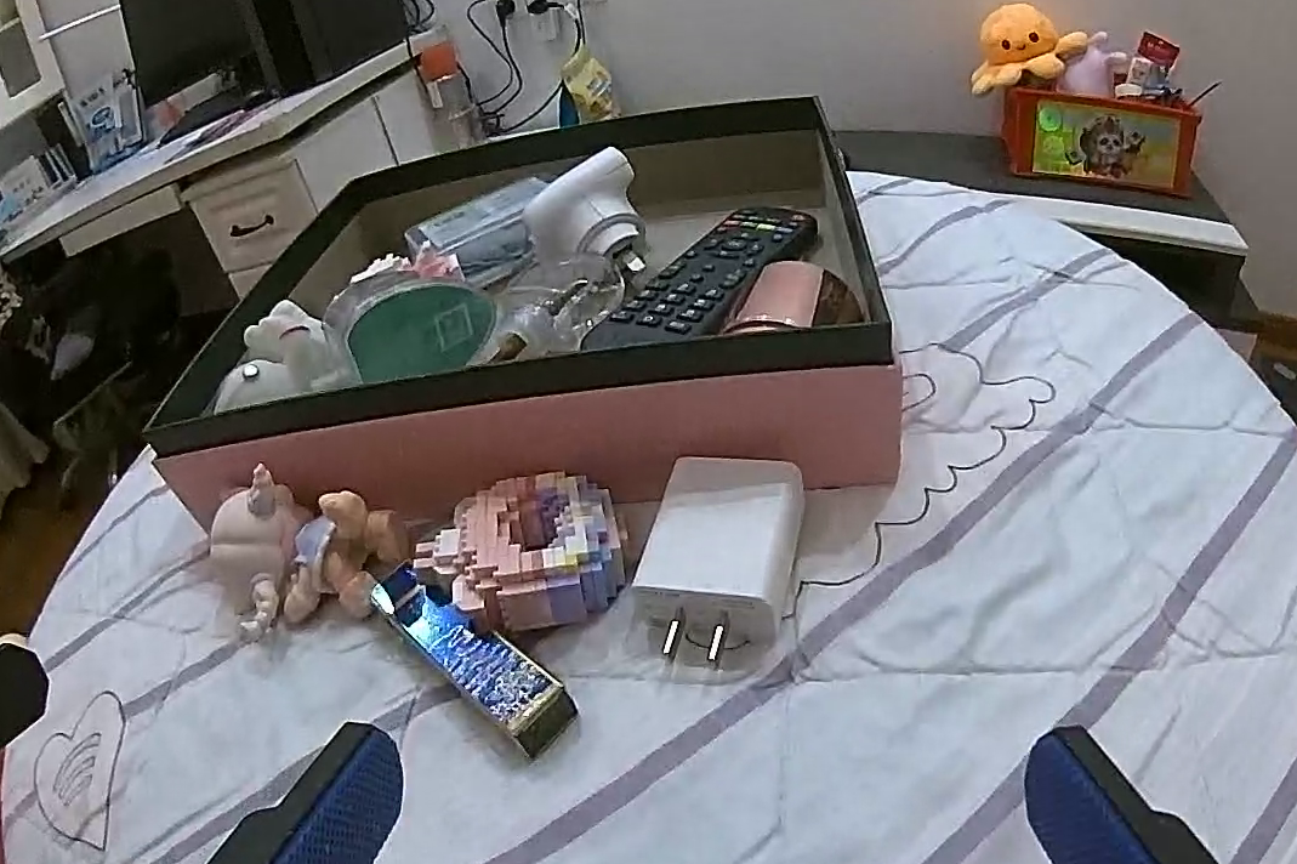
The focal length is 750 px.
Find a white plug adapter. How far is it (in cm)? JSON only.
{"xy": [720, 557], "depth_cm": 20.1}
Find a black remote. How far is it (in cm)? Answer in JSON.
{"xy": [693, 294], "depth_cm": 29.0}
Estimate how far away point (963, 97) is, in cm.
116.8
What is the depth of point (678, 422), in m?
0.22
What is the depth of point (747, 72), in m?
1.23
